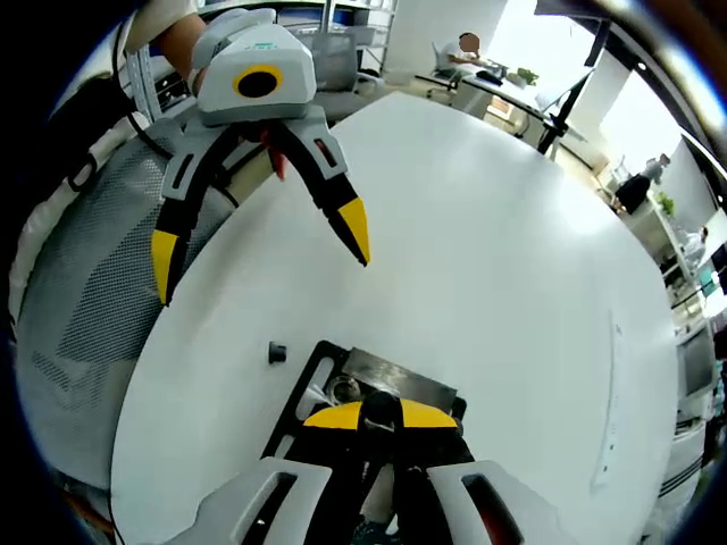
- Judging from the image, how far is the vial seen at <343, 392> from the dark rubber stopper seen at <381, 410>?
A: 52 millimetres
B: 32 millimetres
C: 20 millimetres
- B
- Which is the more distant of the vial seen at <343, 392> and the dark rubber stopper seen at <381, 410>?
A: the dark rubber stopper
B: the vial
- B
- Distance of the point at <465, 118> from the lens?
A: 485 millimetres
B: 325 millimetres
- A
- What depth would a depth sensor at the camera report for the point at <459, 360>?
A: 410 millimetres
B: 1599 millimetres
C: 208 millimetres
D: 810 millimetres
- C
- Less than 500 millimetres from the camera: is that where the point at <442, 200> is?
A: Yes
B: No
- A
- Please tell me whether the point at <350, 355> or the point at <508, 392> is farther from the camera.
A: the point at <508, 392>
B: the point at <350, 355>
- A
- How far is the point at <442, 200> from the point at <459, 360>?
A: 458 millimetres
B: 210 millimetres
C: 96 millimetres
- B
